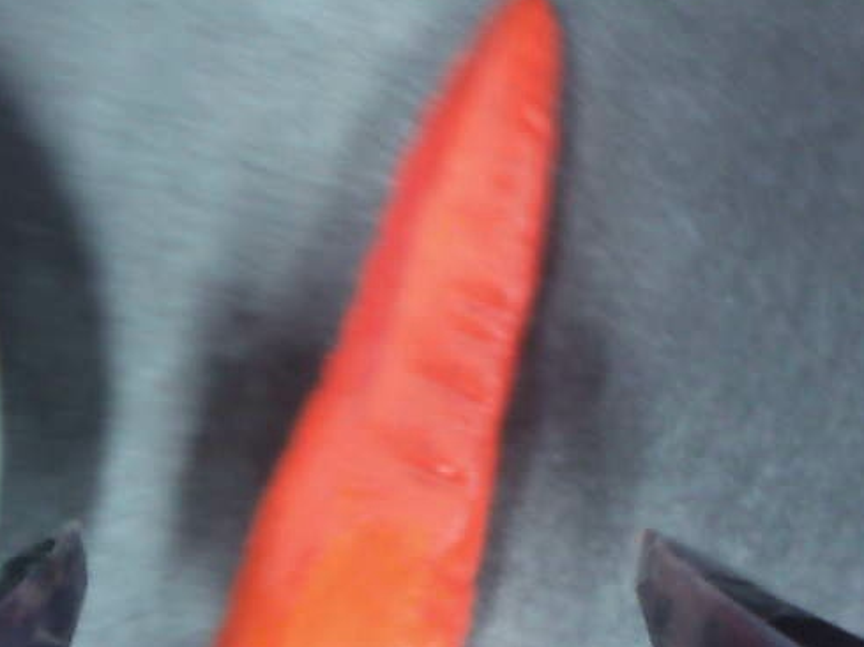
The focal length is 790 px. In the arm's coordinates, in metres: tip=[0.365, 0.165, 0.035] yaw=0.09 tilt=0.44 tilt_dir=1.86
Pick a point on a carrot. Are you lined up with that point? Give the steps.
Carrot: at (396, 474)
Where the gripper would land: (364, 552)
Offset right in the image ≈ 0.005 m
Offset up in the image ≈ 0.014 m
Image right, in the arm's axes = (cos(yaw), sin(yaw)) = (cos(0.09), sin(0.09)) = (0.996, 0.090)
Image up, in the arm's axes = (-sin(yaw), cos(yaw)) = (-0.090, 0.996)
Move = offset right × image right + offset up × image up = 0.005 × (0.996, 0.090) + 0.014 × (-0.090, 0.996) = (0.004, 0.014) m
Goal = tip + move = (0.365, 0.165) + (0.004, 0.014) = (0.369, 0.179) m
Distance to move = √(0.004² + 0.014²) = 0.015 m
Lined up (within 0.02 m)? 0.015 < 0.02, so yes
